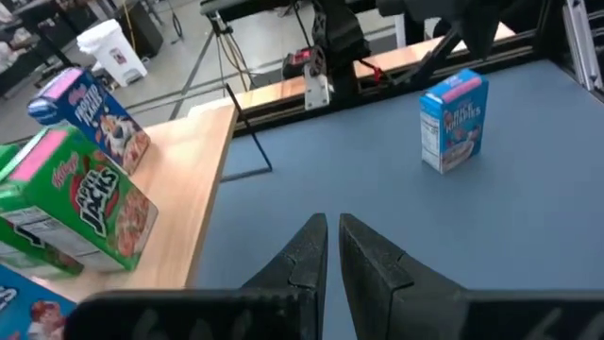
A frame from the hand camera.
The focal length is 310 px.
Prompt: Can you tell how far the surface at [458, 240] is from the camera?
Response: 372 mm.

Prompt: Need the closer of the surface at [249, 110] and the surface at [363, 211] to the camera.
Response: The surface at [363, 211].

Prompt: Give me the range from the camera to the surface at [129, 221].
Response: 295 mm.

